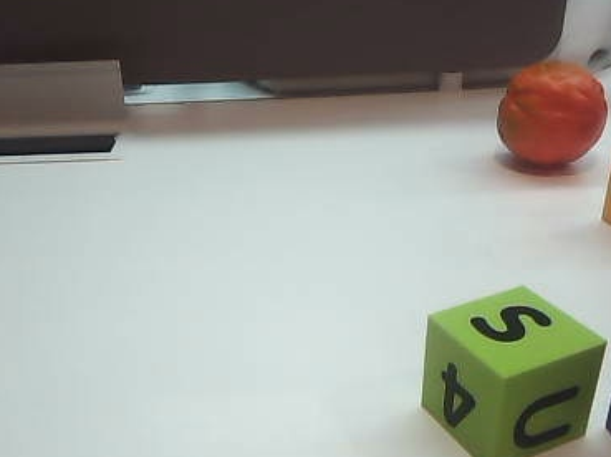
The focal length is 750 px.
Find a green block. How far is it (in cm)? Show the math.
Location: (512, 365)
Opposite edges: (424, 405), (605, 345)
Size in pixels = √((605 − 424)² + (405 − 345)²) = 191 px
Actual size ≈ 8.0 cm
Depth = focal length × actual size / size in pixels = 750 × 8.0 / 191 = 31.4 cm
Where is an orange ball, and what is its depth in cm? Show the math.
Location: (553, 106)
Opposite edges: (499, 113), (606, 113)
Size in pixels = 606 − 499 = 107 px
Actual size ≈ 7.4 cm
Depth = focal length × actual size / size in pixels = 750 × 7.4 / 107 = 51.9 cm
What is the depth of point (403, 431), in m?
0.33
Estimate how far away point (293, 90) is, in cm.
76.2
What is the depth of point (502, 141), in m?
0.58
